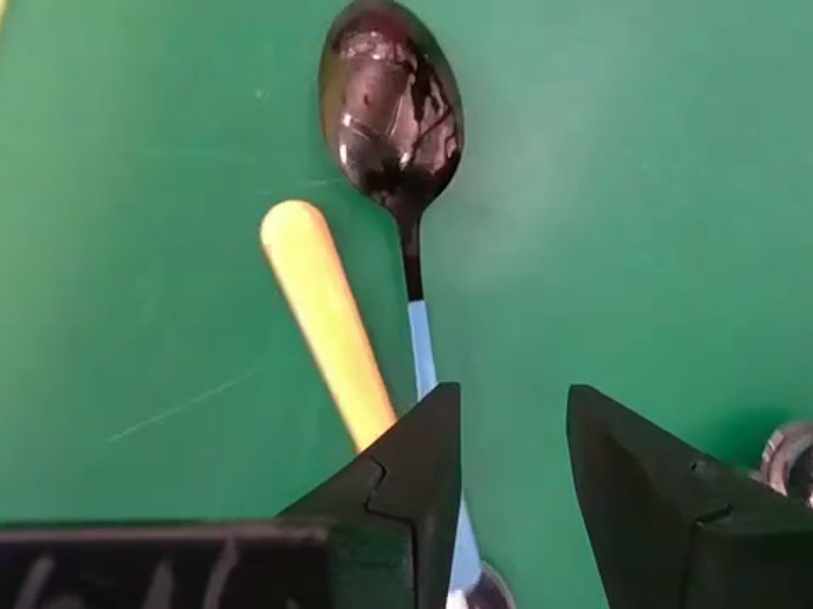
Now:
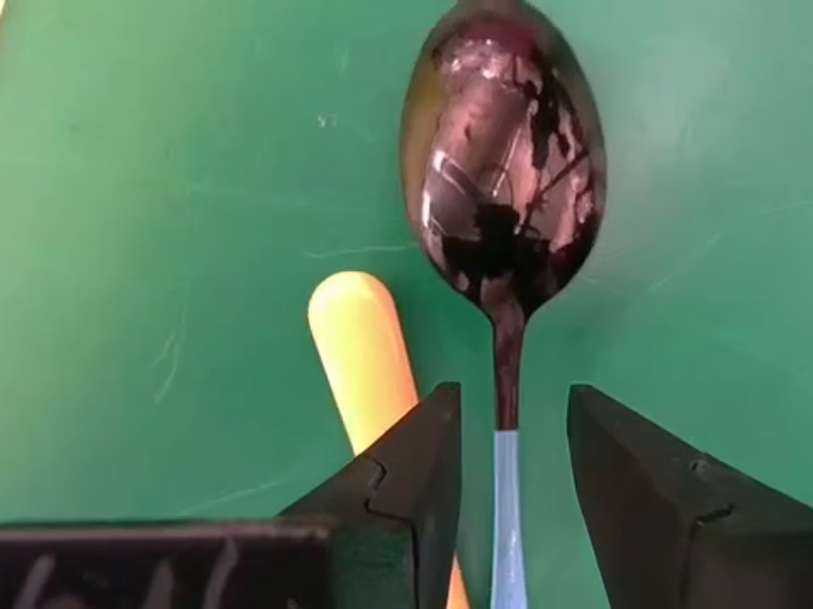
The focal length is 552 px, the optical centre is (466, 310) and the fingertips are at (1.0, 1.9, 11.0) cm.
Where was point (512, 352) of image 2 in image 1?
[413, 241]
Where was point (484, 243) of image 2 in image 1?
[386, 171]
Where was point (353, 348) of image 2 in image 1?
[298, 254]
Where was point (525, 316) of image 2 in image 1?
[418, 215]
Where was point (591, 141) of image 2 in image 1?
[454, 104]
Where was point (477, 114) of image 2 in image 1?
[372, 85]
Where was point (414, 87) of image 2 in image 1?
[323, 70]
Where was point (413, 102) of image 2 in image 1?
[324, 80]
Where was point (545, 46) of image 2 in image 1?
[415, 36]
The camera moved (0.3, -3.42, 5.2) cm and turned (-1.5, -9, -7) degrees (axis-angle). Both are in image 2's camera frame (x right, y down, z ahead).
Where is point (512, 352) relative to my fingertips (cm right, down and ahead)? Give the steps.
Match in image 1: (413, 241)
Lens distortion: small
Without the rotation = (413, 241) rotated by (1.5, 9, 7) degrees = (509, 226)
Shift in y = 226 − 352 = -126 px
Pixels from centre = 226 − 310 = -84 px
Depth = (focal length × move down − pixels from centre × move ahead) ÷ shift = (552 × (-3.42) − (-84) × 5.2) ÷ (-126) = (-1887.84 − (-436.8)) ÷ (-126) = -1451.04 ÷ (-126) = 11.5 cm
Right of the camera = (x − centre x) × depth ÷ focal length = (512 − 466) × 11.5 ÷ 552 = 1.0 cm
Down from the camera = (y − centre y) × depth ÷ focal length = (352 − 310) × 11.5 ÷ 552 = 0.9 cm
Offset = (right, down, depth) − fingertips = (1.0, 0.9, 11.5) − (1.0, 1.9, 11.0) = (0.0, -1.0, 0.5) cm
Is that point where the fingertips would close? maybe
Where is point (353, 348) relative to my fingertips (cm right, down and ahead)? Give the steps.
Match in image 1: (298, 254)
Lens distortion: small
Without the rotation = (298, 254) rotated by (1.5, 9, 7) degrees = (397, 227)
Shift in y = 227 − 348 = -121 px
Pixels from centre = 227 − 310 = -83 px
Depth = (focal length × move down − pixels from centre × move ahead) ÷ shift = (552 × (-3.42) − (-83) × 5.2) ÷ (-121) = (-1887.84 − (-431.6)) ÷ (-121) = -1456.24 ÷ (-121) = 12.0 cm
Right of the camera = (x − centre x) × depth ÷ focal length = (353 − 466) × 12.0 ÷ 552 = -2.5 cm
Down from the camera = (y − centre y) × depth ÷ focal length = (348 − 310) × 12.0 ÷ 552 = 0.8 cm
Offset = (right, down, depth) − fingertips = (-2.5, 0.8, 12.0) − (1.0, 1.9, 11.0) = (-3.5, -1.1, 1.0) cm
Is that point where the fingertips would close? maybe
